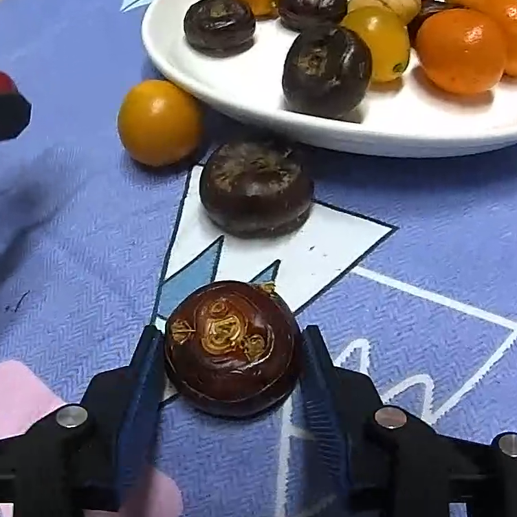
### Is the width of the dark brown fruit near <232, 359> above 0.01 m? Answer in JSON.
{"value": true}

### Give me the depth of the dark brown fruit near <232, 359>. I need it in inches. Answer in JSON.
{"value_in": 4.2}

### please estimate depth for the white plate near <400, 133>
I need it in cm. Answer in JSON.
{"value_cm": 12.8}

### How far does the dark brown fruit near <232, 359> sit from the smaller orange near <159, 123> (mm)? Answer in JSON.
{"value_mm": 99}

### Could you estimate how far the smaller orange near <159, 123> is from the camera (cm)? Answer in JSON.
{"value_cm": 16.4}

